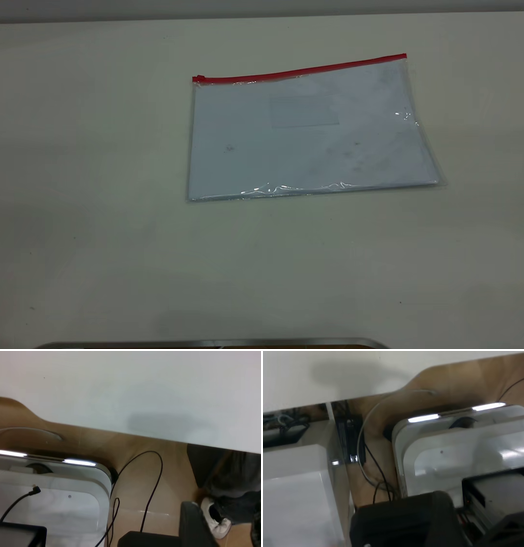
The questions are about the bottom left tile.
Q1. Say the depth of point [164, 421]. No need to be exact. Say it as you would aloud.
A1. Thirty-eight centimetres.

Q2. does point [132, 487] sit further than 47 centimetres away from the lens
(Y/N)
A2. Y.

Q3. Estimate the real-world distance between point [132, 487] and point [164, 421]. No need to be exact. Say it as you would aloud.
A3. Sixty-nine centimetres.

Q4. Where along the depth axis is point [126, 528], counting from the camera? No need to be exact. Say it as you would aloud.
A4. One hundred seven centimetres.

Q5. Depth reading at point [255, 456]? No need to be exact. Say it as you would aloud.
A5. Sixty-three centimetres.

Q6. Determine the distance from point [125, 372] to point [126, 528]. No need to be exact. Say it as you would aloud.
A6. Eighty-four centimetres.

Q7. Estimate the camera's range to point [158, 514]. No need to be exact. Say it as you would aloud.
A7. One hundred seven centimetres.

